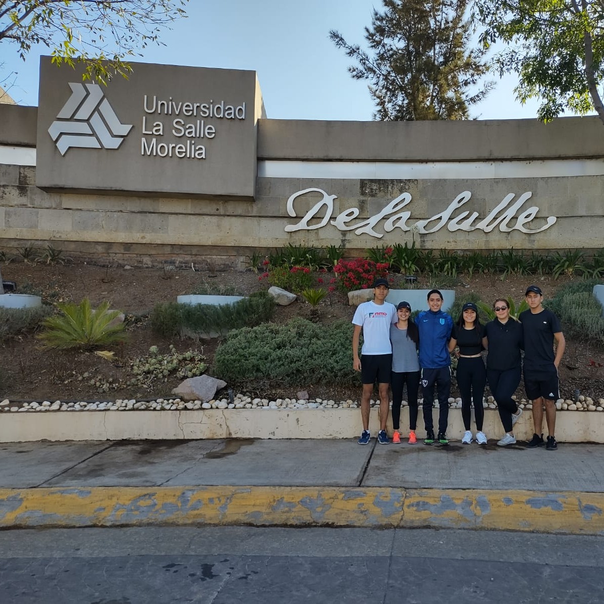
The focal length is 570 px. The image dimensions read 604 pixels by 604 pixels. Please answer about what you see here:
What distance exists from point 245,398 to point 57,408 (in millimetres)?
2347

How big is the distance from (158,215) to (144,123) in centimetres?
197

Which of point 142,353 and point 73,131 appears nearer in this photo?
point 142,353

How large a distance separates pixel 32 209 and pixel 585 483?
11807 millimetres

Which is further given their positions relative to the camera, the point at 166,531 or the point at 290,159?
the point at 290,159

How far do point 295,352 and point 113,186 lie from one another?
6923 millimetres

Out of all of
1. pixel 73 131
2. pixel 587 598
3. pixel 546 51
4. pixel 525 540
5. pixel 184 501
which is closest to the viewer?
pixel 587 598

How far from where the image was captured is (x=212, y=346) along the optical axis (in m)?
8.77

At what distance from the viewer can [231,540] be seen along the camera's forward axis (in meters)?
3.93

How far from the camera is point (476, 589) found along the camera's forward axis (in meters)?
3.12

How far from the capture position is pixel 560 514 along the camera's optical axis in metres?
4.09

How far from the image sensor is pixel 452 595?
121 inches

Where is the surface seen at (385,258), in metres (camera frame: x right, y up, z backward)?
(1.74, 0.91, -11.80)

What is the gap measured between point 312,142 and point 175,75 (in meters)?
3.28

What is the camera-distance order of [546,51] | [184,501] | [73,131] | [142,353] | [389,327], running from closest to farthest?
[184,501], [389,327], [142,353], [546,51], [73,131]

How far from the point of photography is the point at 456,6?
19.3 meters

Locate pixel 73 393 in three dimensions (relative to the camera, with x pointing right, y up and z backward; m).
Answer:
(-3.03, -1.21, -7.54)

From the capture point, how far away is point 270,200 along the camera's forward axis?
12.7 m

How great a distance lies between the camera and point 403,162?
12.7 metres

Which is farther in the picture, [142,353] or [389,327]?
[142,353]

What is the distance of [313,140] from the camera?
12.8 metres

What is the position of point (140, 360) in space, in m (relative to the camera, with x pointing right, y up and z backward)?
(-2.35, -0.84, -8.26)

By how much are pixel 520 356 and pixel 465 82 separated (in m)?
16.8
